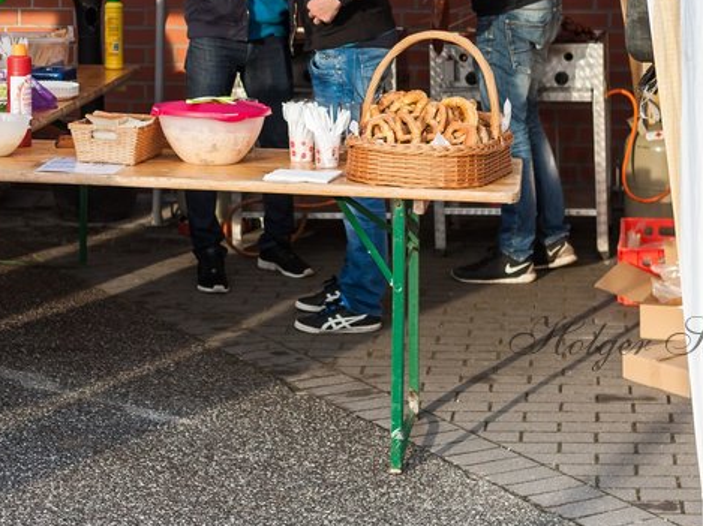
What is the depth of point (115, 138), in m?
5.523
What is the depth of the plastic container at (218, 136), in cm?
550.0
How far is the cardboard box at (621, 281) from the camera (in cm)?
586.7
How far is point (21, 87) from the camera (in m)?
5.969
